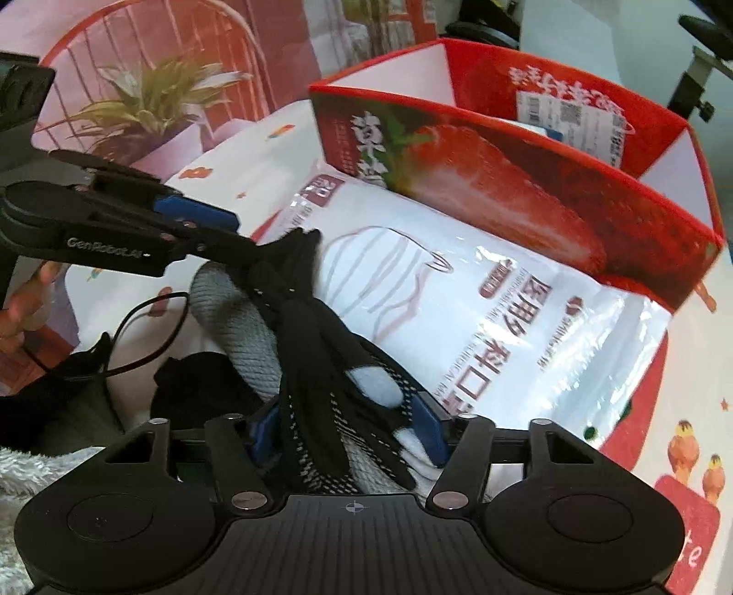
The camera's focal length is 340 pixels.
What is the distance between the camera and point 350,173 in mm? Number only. 279
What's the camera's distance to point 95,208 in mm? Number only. 113
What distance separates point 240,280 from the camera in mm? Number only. 202
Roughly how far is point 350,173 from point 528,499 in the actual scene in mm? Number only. 281
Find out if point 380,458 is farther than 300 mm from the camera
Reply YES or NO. NO
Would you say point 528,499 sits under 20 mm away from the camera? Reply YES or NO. NO
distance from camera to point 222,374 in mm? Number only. 234
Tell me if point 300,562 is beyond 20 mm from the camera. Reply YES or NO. YES
